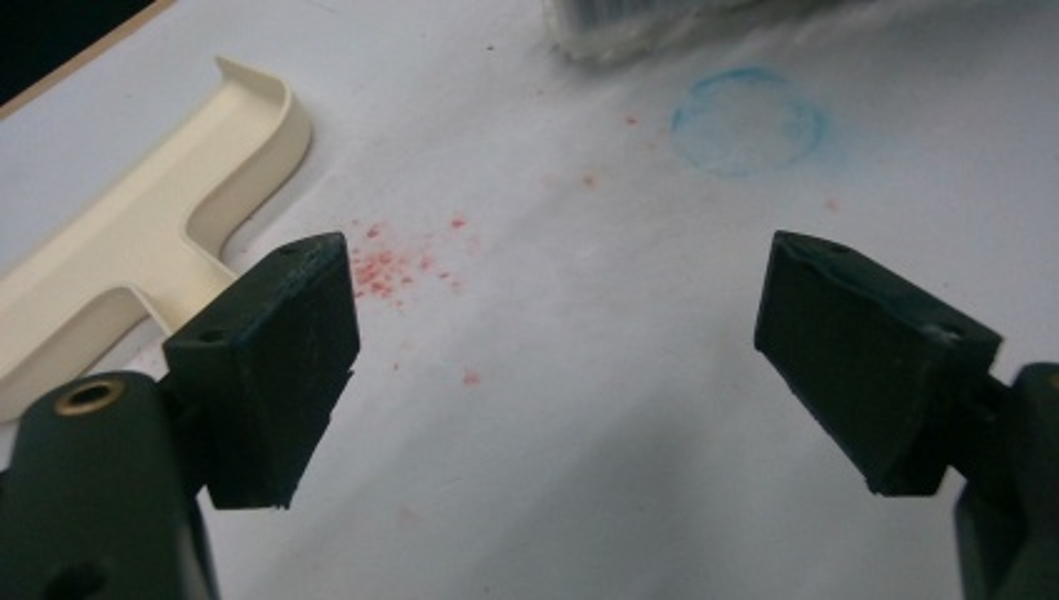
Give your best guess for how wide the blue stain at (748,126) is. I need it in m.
About 0.044 metres.
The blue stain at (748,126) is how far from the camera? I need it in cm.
About 17.2 centimetres.
